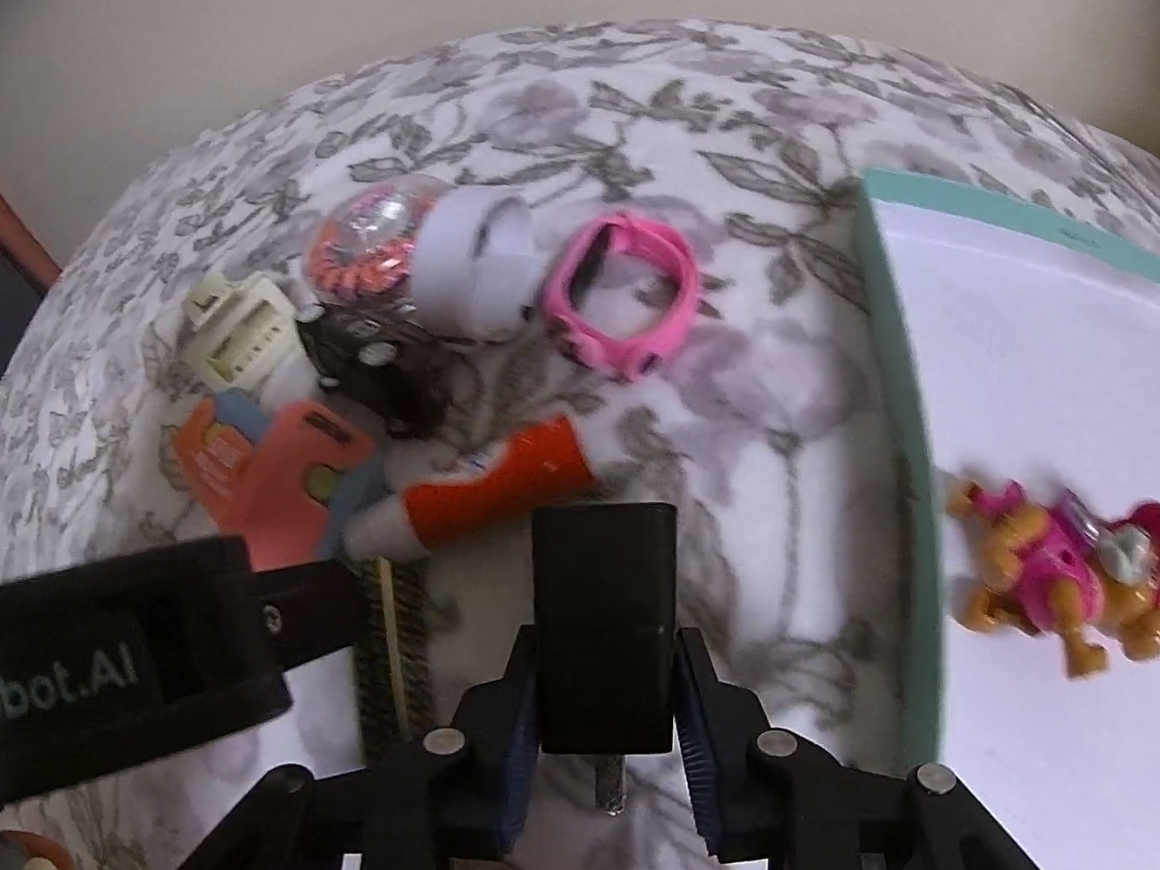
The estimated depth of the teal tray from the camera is 130 mm.
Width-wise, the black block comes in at 26 mm.
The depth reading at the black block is 95 mm.
